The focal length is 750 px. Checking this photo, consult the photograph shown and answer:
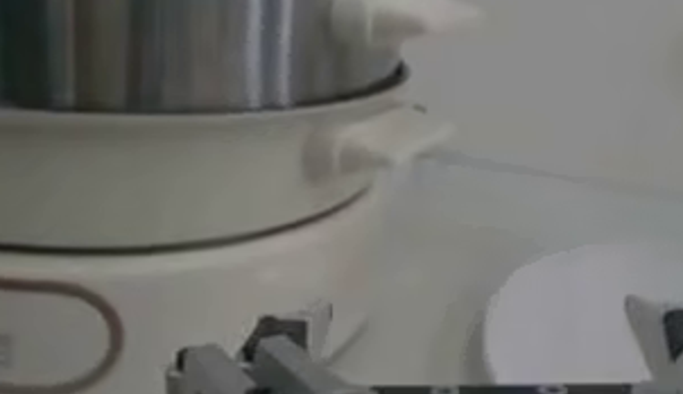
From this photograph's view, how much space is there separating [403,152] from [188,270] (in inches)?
4.08

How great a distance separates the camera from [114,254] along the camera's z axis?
322mm

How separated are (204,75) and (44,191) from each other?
0.074 m

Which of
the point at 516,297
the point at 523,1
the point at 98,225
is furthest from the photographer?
the point at 523,1

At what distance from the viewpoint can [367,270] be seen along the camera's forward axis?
0.415m

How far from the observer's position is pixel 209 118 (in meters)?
0.295

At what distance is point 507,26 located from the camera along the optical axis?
704 millimetres

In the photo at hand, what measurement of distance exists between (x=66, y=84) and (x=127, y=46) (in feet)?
0.083

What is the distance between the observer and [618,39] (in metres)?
0.674

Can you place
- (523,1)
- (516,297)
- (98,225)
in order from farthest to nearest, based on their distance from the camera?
(523,1), (516,297), (98,225)

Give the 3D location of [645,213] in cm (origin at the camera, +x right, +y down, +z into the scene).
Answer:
(27.2, 1.6, 63.8)

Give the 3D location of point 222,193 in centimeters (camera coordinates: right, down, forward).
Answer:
(-4.8, -0.2, 32.0)

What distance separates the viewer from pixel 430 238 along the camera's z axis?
57.0cm

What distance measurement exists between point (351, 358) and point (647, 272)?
0.730 feet

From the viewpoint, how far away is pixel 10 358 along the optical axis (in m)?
0.325

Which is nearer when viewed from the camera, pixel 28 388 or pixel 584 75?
pixel 28 388

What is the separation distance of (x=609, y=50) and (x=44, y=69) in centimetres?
54.8

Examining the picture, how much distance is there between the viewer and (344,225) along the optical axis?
0.380m

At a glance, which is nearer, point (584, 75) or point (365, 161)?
point (365, 161)

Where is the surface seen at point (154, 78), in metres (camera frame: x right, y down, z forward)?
(-0.069, -0.045, 0.289)

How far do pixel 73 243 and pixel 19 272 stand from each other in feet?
0.074

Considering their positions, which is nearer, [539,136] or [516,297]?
[516,297]

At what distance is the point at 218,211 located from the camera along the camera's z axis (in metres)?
0.323
